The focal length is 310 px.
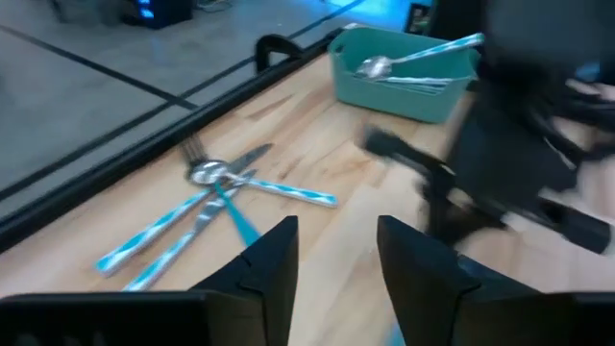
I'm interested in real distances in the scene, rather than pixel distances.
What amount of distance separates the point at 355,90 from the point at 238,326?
1.484ft

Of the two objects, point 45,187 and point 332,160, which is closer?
point 332,160

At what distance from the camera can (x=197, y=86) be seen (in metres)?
2.133

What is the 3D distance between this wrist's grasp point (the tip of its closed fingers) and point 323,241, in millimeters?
197

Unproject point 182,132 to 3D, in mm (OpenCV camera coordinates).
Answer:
(-164, -56, 396)

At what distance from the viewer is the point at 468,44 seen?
0.461 metres

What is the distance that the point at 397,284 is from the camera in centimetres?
8.8

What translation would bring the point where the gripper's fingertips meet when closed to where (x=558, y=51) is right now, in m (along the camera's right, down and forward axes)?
(0.110, -0.079, 0.039)

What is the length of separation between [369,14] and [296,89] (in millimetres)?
3185

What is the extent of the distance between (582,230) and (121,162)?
41.7 centimetres

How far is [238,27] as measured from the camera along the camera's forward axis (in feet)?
9.699

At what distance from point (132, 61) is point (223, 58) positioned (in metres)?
0.685

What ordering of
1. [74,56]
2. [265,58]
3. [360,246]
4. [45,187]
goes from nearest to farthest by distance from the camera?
[360,246] → [265,58] → [45,187] → [74,56]

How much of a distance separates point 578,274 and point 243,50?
8.814 ft

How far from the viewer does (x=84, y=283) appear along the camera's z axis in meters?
0.258

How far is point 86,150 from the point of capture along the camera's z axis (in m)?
1.605

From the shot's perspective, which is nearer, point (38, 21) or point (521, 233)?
point (521, 233)

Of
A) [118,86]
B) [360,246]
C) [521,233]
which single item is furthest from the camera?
[118,86]

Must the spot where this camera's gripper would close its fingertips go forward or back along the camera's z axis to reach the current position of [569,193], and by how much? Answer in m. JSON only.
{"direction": "forward", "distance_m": 0.053}

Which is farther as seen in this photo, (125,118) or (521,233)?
(125,118)

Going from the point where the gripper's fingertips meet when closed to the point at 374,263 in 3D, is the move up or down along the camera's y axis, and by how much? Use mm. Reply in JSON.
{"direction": "down", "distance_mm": 62}

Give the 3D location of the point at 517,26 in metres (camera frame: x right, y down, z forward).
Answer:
(0.105, -0.076, 0.156)

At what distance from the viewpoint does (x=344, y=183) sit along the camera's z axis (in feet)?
1.186

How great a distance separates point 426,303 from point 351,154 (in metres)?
0.334

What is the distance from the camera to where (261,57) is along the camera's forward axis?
0.584m

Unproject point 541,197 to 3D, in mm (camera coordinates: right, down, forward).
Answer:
(127, 12, 170)

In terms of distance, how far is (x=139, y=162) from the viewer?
36.1cm
